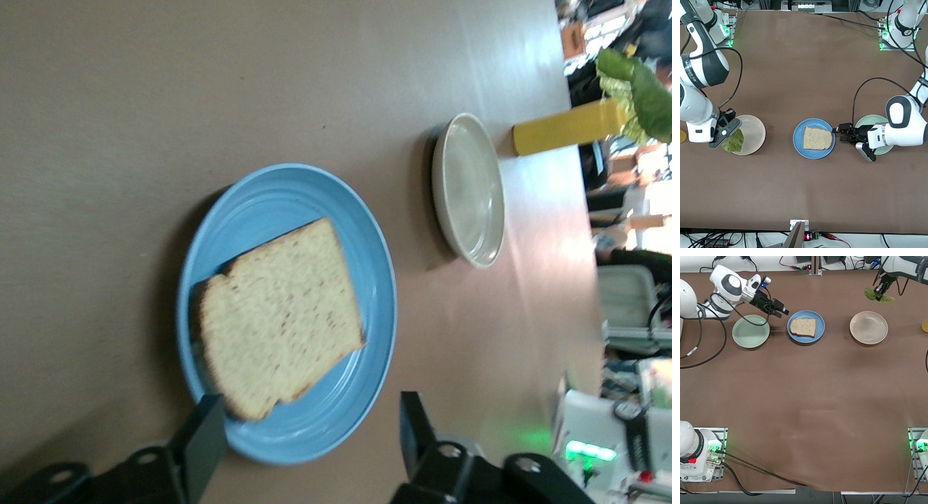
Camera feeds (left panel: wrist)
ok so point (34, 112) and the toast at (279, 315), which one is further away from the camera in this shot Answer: the toast at (279, 315)
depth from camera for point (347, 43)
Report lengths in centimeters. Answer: 38.1 centimeters
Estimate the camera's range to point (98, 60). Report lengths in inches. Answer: 8.4 inches
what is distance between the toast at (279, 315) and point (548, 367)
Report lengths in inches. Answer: 29.3 inches
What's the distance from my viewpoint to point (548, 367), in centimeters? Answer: 81.8 centimeters
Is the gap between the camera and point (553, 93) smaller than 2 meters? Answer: yes
